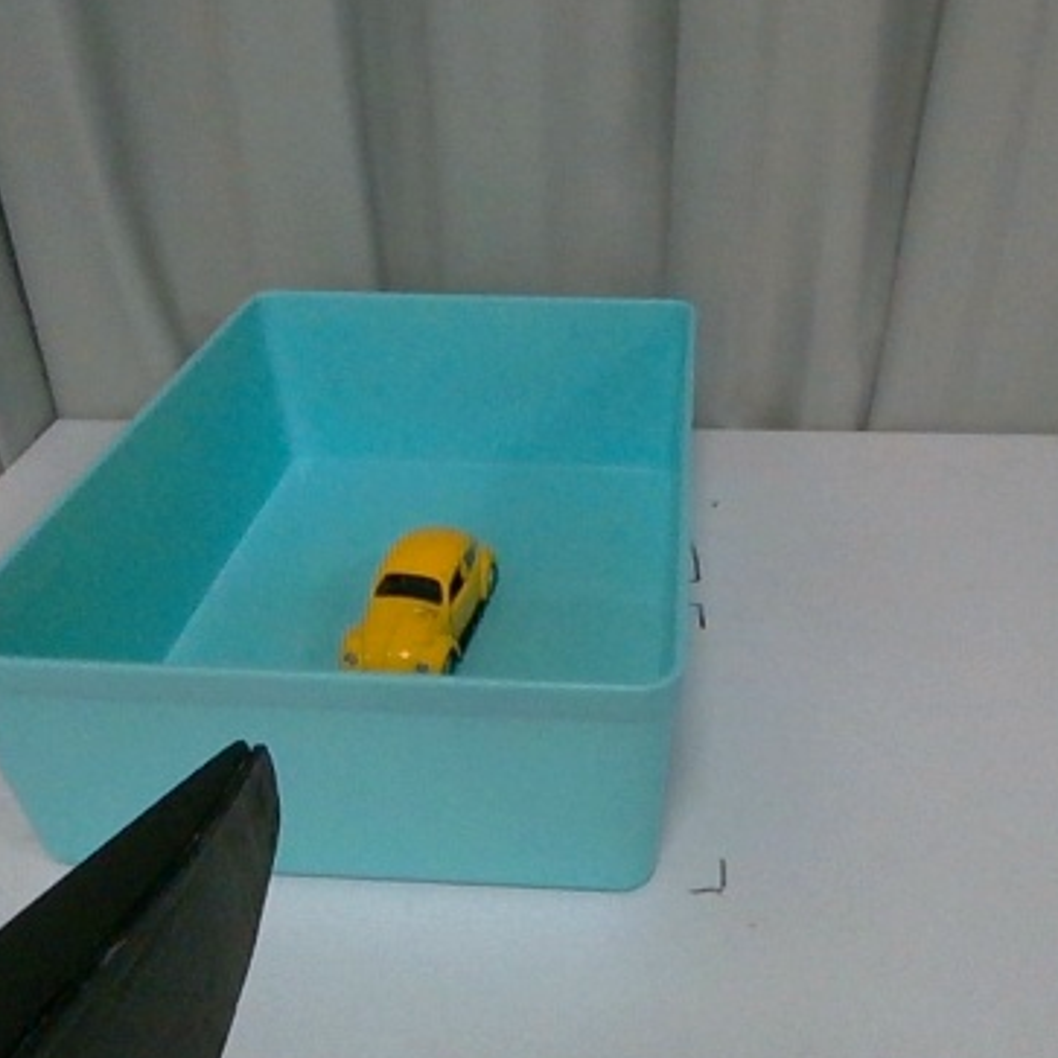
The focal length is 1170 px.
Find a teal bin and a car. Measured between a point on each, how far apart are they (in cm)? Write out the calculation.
Teal bin: pixel (167, 619), depth ≈ 50.3 cm
Car: pixel (438, 575), depth ≈ 48.3 cm
Difference in the image plane ≈ 12.3 cm
Depth difference = 50.3 - 48.3 = 2.0 cm
Straight-line distance = √(difference in the image plane² + depth difference²) = √(12.3² + 2.0²) = 12.5 cm
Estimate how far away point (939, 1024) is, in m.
0.366
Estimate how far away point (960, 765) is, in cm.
46.3
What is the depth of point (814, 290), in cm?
62.1
